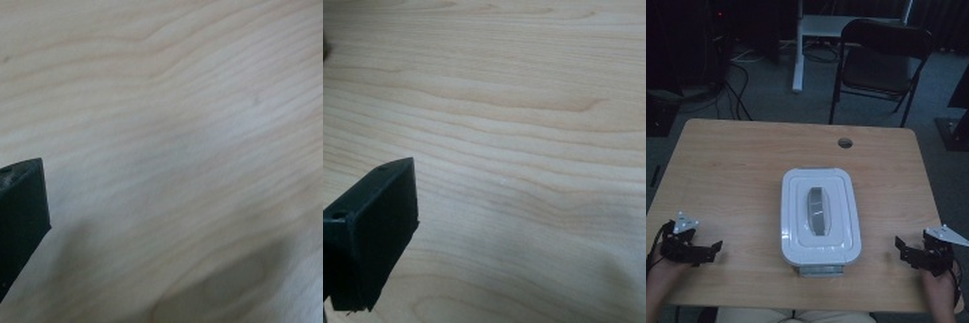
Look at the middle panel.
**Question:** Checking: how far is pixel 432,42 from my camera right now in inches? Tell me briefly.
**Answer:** Close to 8.7 inches.

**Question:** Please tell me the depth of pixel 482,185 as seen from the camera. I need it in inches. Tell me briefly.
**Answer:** Maybe 5.6 inches.

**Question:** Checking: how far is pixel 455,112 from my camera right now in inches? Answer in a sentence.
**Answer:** Pixel 455,112 sits about 6.8 inches away.

